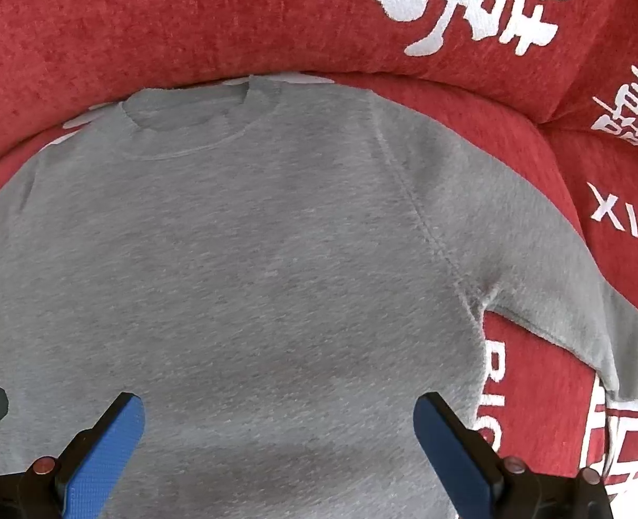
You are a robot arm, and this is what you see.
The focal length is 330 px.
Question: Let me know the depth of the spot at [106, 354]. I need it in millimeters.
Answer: 183

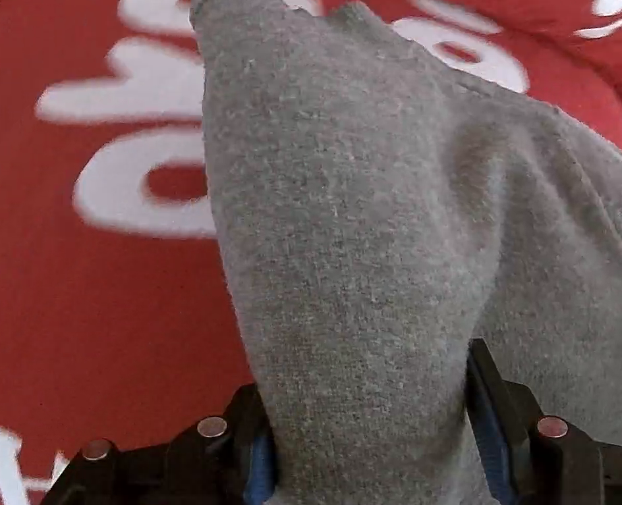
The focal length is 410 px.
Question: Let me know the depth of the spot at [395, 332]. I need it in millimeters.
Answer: 96

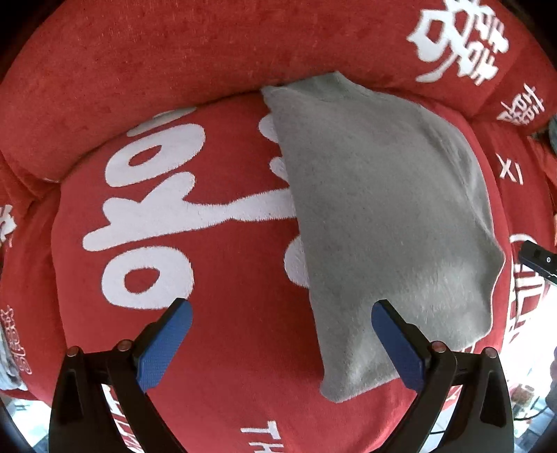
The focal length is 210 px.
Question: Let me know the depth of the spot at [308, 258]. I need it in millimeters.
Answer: 155

